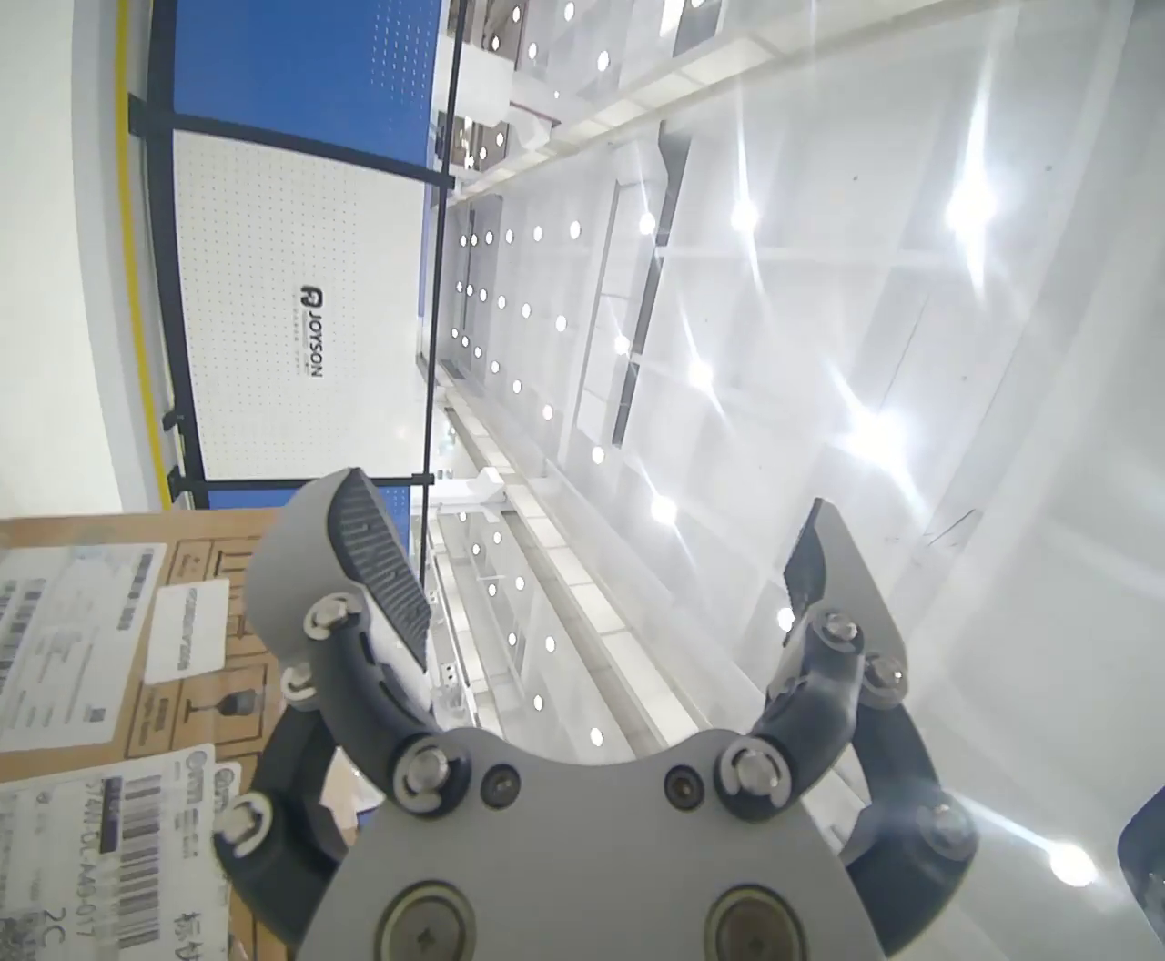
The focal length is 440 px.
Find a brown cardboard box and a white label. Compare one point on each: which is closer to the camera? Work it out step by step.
Brown cardboard box: at (207, 545), depth ≈ 21.9 cm
White label: at (187, 629), depth ≈ 18.8 cm
Depths: 18.8 < 21.9
Closer to the camera: white label
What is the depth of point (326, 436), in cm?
217.9
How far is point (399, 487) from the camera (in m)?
2.45
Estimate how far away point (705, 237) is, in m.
4.76
